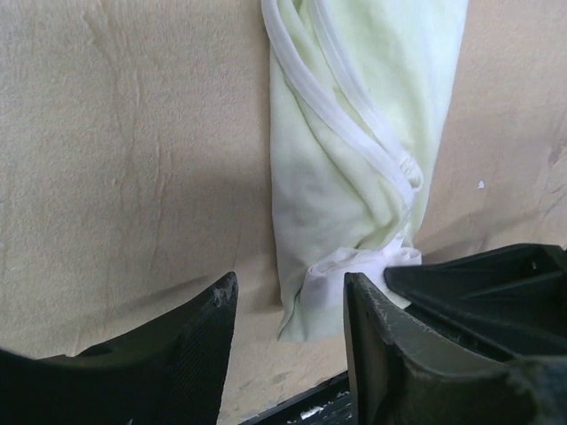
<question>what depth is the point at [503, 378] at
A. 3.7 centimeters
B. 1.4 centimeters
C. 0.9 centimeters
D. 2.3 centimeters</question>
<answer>A. 3.7 centimeters</answer>
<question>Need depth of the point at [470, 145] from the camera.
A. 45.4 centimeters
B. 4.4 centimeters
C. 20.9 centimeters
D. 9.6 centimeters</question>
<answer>C. 20.9 centimeters</answer>
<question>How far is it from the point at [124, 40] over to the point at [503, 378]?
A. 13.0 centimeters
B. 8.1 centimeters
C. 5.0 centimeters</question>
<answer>A. 13.0 centimeters</answer>
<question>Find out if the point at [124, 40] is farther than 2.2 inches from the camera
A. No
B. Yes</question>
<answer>B. Yes</answer>
